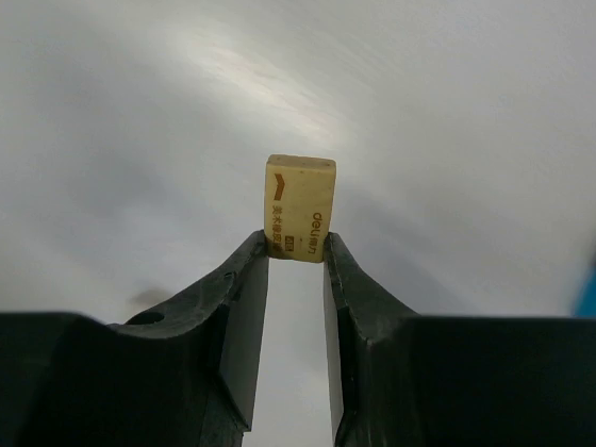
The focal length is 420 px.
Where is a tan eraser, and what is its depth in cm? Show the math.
Position in the image: (300, 208)
Edges: (292, 259), (302, 156)
Size in the image = √((302 − 292)² + (259 − 156)²) = 103 px
Physical size ≈ 3.4 cm
Distance from the camera = focal length × physical size ÷ size in the image = 420 × 3.4 ÷ 103 = 13.9 cm
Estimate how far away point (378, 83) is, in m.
0.247
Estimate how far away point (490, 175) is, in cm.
24.3
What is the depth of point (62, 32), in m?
0.268
